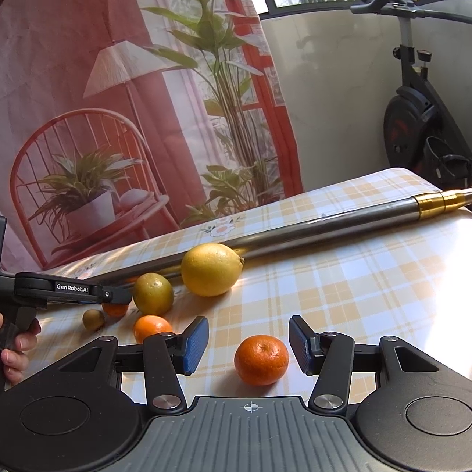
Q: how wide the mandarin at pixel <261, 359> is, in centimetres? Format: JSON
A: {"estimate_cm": 4.0}
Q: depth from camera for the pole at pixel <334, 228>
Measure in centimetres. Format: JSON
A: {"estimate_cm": 29.3}
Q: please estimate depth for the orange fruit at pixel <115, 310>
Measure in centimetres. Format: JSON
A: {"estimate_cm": 29.6}
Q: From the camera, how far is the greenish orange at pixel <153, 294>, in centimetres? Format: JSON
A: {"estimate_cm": 27.5}
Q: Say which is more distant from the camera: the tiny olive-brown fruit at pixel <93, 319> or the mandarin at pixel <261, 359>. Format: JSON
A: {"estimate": "tiny olive-brown fruit"}
